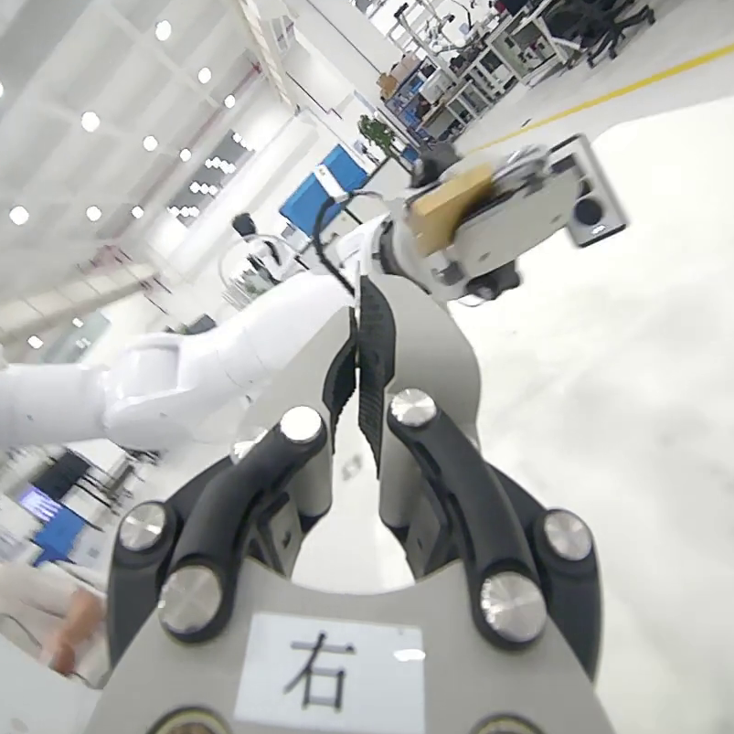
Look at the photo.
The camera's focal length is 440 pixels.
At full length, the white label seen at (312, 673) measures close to 0.03 m.
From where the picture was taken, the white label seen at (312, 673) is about 0.06 m away.
